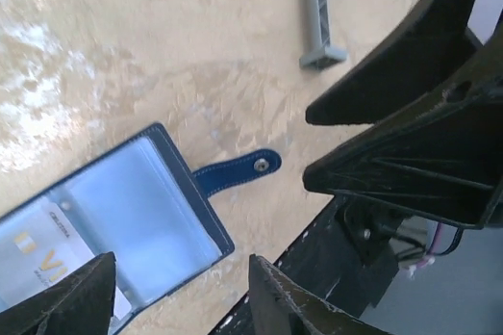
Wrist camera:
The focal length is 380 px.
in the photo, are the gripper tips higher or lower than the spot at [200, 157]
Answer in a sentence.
The gripper tips are lower in the photo.
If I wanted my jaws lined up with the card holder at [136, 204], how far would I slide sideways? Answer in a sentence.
Seen from the wrist camera, the card holder is offset from the fingertips by 1.3 in to the left.
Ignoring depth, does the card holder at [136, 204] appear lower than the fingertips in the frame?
No.
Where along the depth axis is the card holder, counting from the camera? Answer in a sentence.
Relative to the camera, the card holder sits at a depth of 9.7 in.
